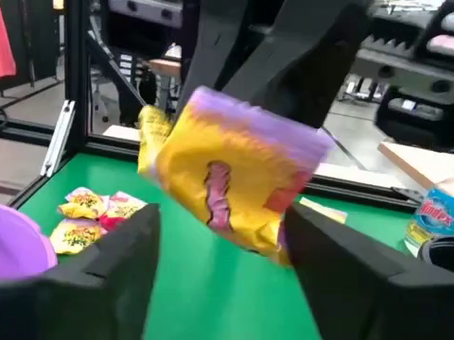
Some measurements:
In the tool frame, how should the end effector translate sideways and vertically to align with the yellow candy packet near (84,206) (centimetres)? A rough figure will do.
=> 16 cm left and 15 cm down
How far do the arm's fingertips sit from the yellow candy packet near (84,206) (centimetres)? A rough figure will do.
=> 37 cm
